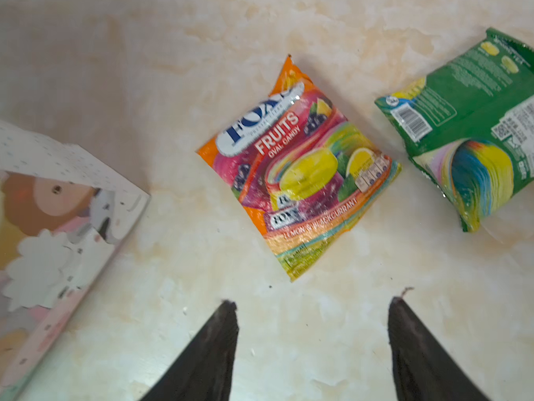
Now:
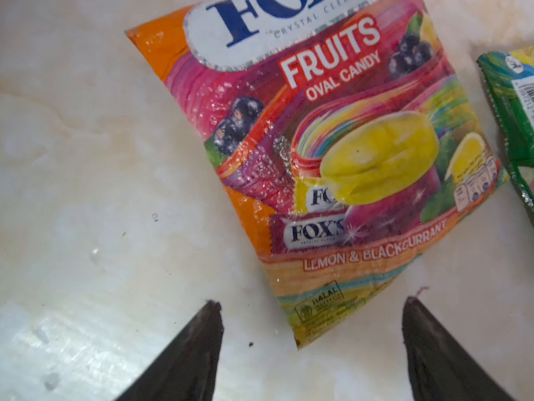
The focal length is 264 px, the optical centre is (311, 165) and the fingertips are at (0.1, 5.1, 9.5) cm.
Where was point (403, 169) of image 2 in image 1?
[320, 177]
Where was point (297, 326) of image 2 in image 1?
[288, 270]
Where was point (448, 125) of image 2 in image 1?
[342, 149]
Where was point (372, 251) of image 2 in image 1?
[316, 222]
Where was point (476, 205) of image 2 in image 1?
[378, 186]
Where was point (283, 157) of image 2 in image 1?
[263, 185]
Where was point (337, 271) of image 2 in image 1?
[301, 236]
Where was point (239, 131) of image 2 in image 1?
[243, 179]
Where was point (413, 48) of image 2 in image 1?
[314, 118]
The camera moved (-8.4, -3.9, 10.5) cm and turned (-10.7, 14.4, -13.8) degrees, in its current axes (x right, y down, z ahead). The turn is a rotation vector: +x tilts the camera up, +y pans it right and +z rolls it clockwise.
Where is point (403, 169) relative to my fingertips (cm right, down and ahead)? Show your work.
Same point in image 1: (320, 177)
Lens distortion: small
With the camera's turn undone = (320, 177) rotated by (10.7, -14.4, 13.8) degrees = (256, 121)
Disparity in x = 256 - 403 = -147 px
Pixels from centre = 256 - 311 = -55 px
Depth = (focal length * move right - pixels from centre * move ahead) / disparity = (264 * (-8.4) - (-55) * 10.5) / (-147) = (-2217.6 - (-577.5)) / (-147) = -1640.1 / (-147) = 11.2 cm
Right of the camera = (x - centre x) * depth / focal length = (403 - 311) * 11.2 / 264 = 3.9 cm
Down from the camera = (y - centre y) * depth / focal length = (169 - 165) * 11.2 / 264 = 0.2 cm
From the fingertips = (right, down, depth) - fingertips = (3.9, 0.2, 11.2) - (0.1, 5.1, 9.5) = (3.8, -4.9, 1.7) cm
Between the fingers? no
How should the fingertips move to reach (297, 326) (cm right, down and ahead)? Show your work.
Same point in image 1: (288, 270)
Lens distortion: small
With the camera's turn undone = (288, 270) rotated by (10.7, -14.4, 13.8) degrees = (202, 205)
Disparity in y = 205 - 326 = -121 px
Pixels from centre = 205 - 165 = 40 px
Depth = (focal length * move down - pixels from centre * move ahead) / disparity = (264 * (-3.9) - 40 * 10.5) / (-121) = (-1029.6 - 420) / (-121) = -1449.6 / (-121) = 12.0 cm
Right of the camera: about -0.6 cm
Down from the camera: about 6.8 cm
From the fingertips = (right, down, depth) - fingertips = (-0.6, 6.8, 12.0) - (0.1, 5.1, 9.5) = (-0.7, 1.7, 2.5) cm
Between the fingers? no
